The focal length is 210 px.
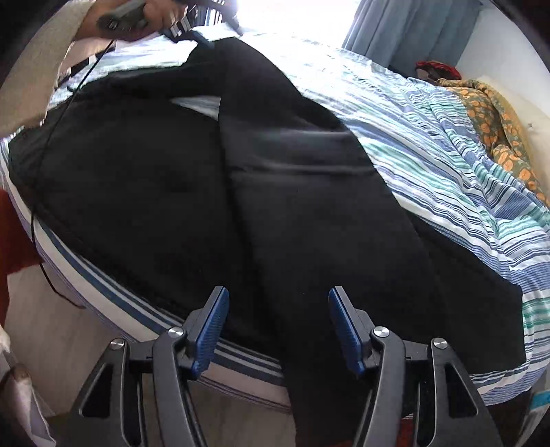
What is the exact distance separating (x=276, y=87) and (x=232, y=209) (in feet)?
0.644

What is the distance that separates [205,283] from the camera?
12.0 centimetres

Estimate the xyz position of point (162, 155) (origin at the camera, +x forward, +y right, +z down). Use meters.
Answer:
(0.161, -0.105, -0.073)

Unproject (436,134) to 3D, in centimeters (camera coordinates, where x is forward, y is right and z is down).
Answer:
(42.2, 45.1, -28.6)

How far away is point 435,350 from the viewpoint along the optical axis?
0.055 m

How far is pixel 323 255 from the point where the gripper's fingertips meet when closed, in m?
0.039

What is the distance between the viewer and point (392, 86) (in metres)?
0.674

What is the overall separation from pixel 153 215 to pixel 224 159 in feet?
0.258

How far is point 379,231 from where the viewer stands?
0.524 ft

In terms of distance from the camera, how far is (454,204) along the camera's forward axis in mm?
224

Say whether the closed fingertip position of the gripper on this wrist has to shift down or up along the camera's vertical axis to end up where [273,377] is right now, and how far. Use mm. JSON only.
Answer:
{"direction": "down", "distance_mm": 47}

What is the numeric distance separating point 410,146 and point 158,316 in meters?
0.439

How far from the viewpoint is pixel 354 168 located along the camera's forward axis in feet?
0.637

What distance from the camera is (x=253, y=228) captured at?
0.454ft

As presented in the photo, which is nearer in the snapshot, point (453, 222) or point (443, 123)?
point (453, 222)

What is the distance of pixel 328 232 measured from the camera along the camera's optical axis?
0.149 metres

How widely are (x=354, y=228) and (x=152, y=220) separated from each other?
14.9 cm

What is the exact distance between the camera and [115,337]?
9.6cm

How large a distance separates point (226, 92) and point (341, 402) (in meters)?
0.332

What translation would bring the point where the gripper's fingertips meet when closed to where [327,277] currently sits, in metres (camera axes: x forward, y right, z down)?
(0.005, 0.032, -0.009)

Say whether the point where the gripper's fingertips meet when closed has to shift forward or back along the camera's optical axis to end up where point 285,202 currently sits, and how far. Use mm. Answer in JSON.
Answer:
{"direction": "forward", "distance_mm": 25}

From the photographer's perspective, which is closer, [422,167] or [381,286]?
[381,286]

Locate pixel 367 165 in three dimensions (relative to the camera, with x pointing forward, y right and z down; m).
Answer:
(0.203, 0.095, -0.074)

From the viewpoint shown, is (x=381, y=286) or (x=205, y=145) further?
(x=205, y=145)

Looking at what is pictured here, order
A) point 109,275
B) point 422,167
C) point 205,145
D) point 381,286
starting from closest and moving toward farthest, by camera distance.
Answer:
1. point 109,275
2. point 381,286
3. point 205,145
4. point 422,167

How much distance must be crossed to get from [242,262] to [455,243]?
234 millimetres

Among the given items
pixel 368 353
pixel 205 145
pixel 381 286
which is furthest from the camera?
pixel 205 145
